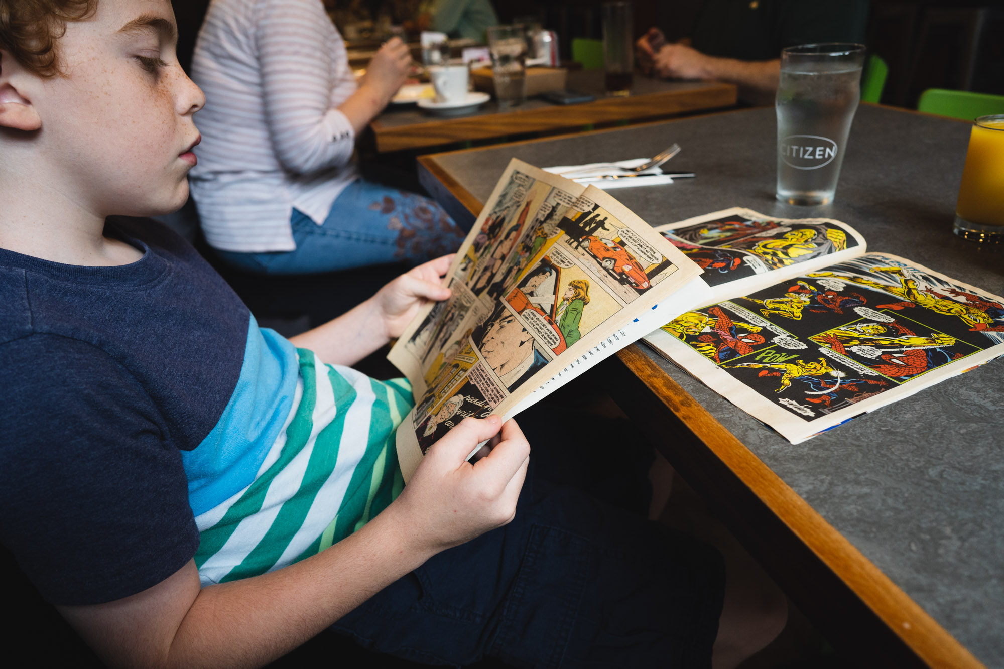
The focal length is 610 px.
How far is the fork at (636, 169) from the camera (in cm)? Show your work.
Edge pixels: (563, 174), (678, 145)
Actual size ≈ 19.1 cm
Size in the image = √((678 − 563)² + (174 − 145)²) = 119 px
Depth = focal length × actual size ÷ size in the image = 610 × 19.1 ÷ 119 = 97.9 cm
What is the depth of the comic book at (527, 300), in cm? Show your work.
Edge pixels: (643, 221), (403, 477)
Actual size ≈ 32.0 cm
Size in the image = √((643 − 403)² + (477 − 221)²) = 351 px
Depth = focal length × actual size ÷ size in the image = 610 × 32.0 ÷ 351 = 55.6 cm
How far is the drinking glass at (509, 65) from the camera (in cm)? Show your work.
Edge pixels: (505, 25), (515, 105)
Actual size ≈ 20.5 cm
Size in the image = √((515 − 505)² + (105 − 25)²) = 81 px
Depth = focal length × actual size ÷ size in the image = 610 × 20.5 ÷ 81 = 154.4 cm
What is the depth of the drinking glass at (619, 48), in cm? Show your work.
Edge pixels: (616, 1), (619, 95)
Actual size ≈ 24.0 cm
Size in the image = √((619 − 616)² + (95 − 1)²) = 94 px
Depth = focal length × actual size ÷ size in the image = 610 × 24.0 ÷ 94 = 155.7 cm
